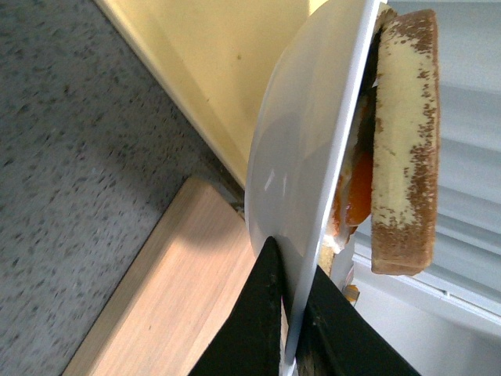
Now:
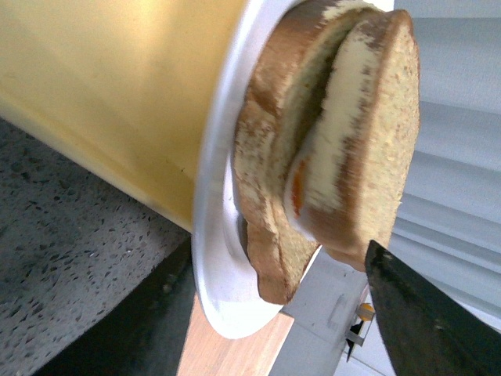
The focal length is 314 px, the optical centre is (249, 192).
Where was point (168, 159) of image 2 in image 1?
[199, 89]
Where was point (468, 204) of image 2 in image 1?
[438, 176]
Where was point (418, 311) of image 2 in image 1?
on the gripper
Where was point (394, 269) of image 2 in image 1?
on the gripper
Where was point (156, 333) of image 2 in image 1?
on the gripper
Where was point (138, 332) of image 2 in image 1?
on the gripper
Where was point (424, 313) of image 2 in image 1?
on the gripper
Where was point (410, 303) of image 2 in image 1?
on the gripper
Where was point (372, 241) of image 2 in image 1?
on the gripper
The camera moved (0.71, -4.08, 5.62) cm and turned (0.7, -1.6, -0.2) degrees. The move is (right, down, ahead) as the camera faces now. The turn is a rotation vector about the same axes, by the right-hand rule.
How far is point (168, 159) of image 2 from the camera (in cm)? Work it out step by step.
In image 1: (199, 89)
Lens distortion: small
Without the rotation = (199, 89) rotated by (-0.7, 1.6, 0.2) degrees = (208, 93)
Disparity in y = 93 - 159 = -66 px
Pixels from centre = 93 - 192 = -99 px
Depth = (focal length × move down - pixels from centre × move ahead) / disparity = (314 × (-4.08) - (-99) × 5.62) / (-66) = (-1281.12 - (-556.38)) / (-66) = -724.74 / (-66) = 11.0 cm
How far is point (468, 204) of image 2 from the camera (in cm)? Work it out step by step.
In image 1: (438, 176)
Lens distortion: small
Without the rotation = (438, 176) rotated by (-0.7, 1.6, 0.2) degrees = (450, 180)
Disparity in y = 180 - 204 = -24 px
Pixels from centre = 180 - 192 = -12 px
Depth = (focal length × move down - pixels from centre × move ahead) / disparity = (314 × (-4.08) - (-12) × 5.62) / (-24) = (-1281.12 - (-67.44)) / (-24) = -1213.68 / (-24) = 50.6 cm
